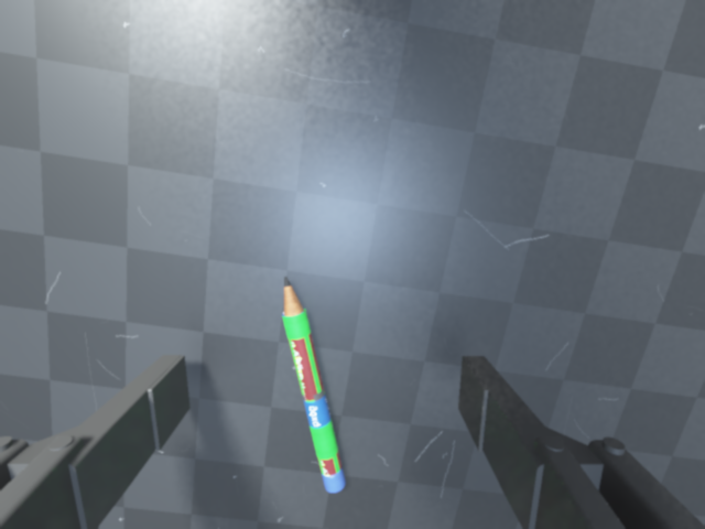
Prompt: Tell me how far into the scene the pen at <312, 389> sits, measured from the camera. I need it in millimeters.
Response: 147 mm.

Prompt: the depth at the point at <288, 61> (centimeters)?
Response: 12.7 cm.

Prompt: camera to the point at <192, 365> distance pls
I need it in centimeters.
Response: 15.3 cm.

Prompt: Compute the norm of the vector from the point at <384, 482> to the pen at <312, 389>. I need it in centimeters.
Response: 6.5 cm.

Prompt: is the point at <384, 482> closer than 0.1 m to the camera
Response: No.

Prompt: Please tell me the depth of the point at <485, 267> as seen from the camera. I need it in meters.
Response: 0.146 m.

